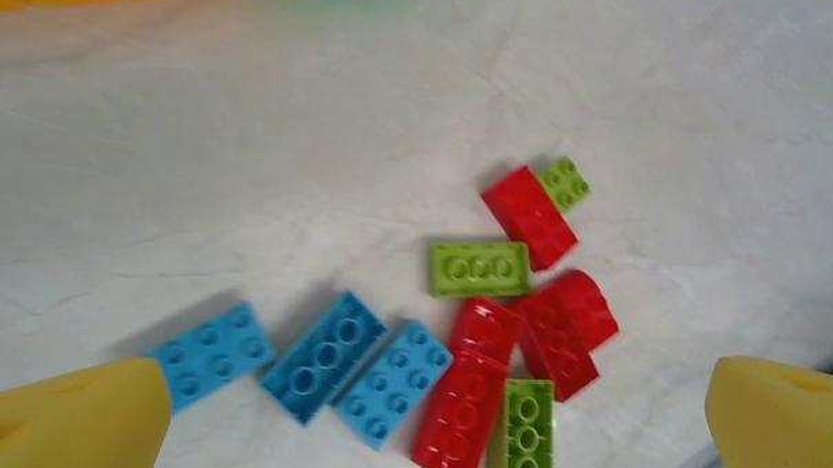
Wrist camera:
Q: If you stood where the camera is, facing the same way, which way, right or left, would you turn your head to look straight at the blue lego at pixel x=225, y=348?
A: Left
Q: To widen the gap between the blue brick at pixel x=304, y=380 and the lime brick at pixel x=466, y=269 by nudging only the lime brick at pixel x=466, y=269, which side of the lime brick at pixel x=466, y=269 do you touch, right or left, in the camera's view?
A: Left
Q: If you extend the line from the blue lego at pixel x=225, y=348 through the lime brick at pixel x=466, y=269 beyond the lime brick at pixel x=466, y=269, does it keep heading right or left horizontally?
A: Right
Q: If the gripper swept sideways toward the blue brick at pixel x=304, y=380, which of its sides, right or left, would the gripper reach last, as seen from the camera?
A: Left
